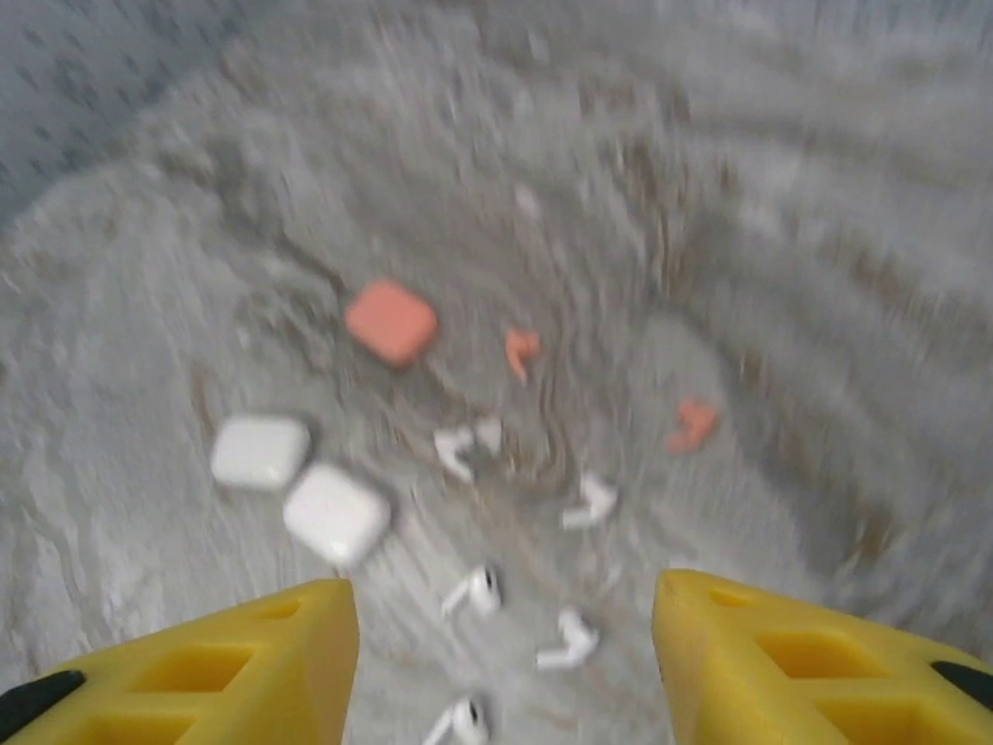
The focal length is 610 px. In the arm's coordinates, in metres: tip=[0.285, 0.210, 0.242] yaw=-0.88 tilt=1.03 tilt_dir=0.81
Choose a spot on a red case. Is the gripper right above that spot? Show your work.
Red case: pixel (390, 322)
Going straight down, the gripper lands at: (600, 709)
Offset right in the image: about -0.108 m
Offset up in the image: about 0.218 m
Image right, in the arm's axes = (cos(yaw), sin(yaw)) = (cos(-0.88), sin(-0.88)) = (0.637, -0.771)
Image up, in the arm's axes = (-sin(yaw), cos(yaw)) = (0.771, 0.637)
Move = offset right * image right + offset up * image up = -0.108 * (0.637, -0.771) + 0.218 * (0.771, 0.637) = (0.099, 0.222) m
New position = tip + move = (0.285, 0.210) + (0.099, 0.222) = (0.384, 0.432) m
Length of the move = sqrt(0.099^2 + 0.222^2) = 0.243 m
Lined up (within 0.02 m)? 0.243 >= 0.02, so no
